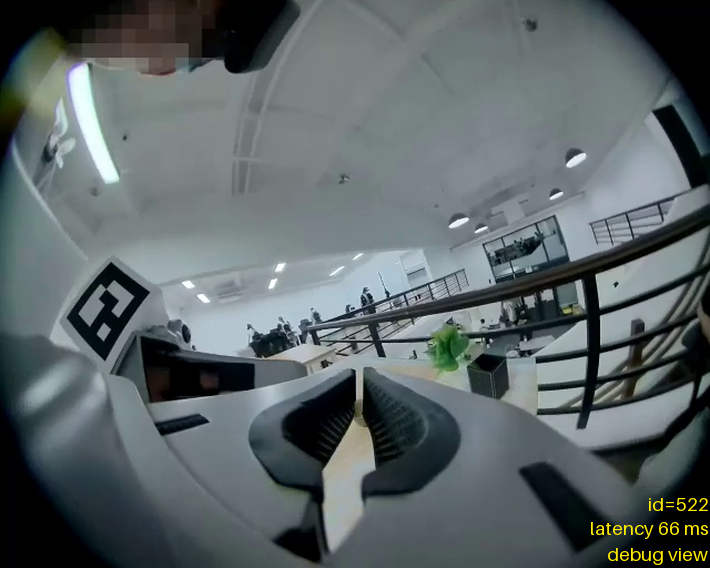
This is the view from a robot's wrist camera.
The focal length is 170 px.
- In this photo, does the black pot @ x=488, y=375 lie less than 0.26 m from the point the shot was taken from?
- no
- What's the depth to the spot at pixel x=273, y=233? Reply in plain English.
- The distance from the camera to the spot at pixel x=273, y=233 is 2.54 m.
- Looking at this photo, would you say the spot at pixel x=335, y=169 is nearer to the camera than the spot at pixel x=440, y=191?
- yes
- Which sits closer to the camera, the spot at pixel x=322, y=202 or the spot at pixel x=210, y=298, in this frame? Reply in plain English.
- Between the spot at pixel x=322, y=202 and the spot at pixel x=210, y=298, the one closer to the camera is the spot at pixel x=322, y=202.
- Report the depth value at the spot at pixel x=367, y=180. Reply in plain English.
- The distance between the lens and the spot at pixel x=367, y=180 is 3.14 m.
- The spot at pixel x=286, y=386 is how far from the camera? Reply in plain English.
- The depth of the spot at pixel x=286, y=386 is 0.08 m.
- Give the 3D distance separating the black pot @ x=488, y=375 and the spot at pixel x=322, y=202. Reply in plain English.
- The estimated distance from the spot at pixel x=322, y=202 to the black pot @ x=488, y=375 is 3.39 m.
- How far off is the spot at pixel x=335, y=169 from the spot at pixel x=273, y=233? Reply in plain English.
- As the crow flies, the spot at pixel x=273, y=233 to the spot at pixel x=335, y=169 is 1.61 m.
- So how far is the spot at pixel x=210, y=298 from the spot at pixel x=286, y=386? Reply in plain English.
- The straight-line distance between the spot at pixel x=210, y=298 and the spot at pixel x=286, y=386 is 6.75 m.
